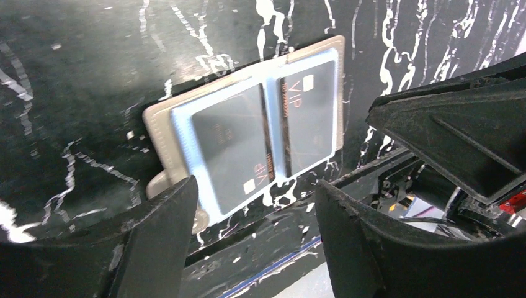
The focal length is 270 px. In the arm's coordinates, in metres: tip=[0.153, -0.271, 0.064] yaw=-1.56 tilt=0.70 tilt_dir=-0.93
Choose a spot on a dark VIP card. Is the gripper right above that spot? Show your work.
Dark VIP card: pixel (231, 126)
Where the gripper would land: (222, 156)
Error right in the image ~ 0.008 m
Error up in the image ~ 0.018 m
Image right, in the arm's axes = (cos(yaw), sin(yaw)) = (cos(-1.56), sin(-1.56)) = (0.011, -1.000)
Image up, in the arm's axes = (-sin(yaw), cos(yaw)) = (1.000, 0.011)
Move = error right * image right + error up * image up = 0.008 * (0.011, -1.000) + 0.018 * (1.000, 0.011) = (0.018, -0.008) m
Goal = tip + move = (0.153, -0.271) + (0.018, -0.008) = (0.171, -0.279) m
Length of the move = sqrt(0.018**2 + (-0.008)**2) = 0.01970 m
Lined up (within 0.02 m)? 0.01970 < 0.02, so yes
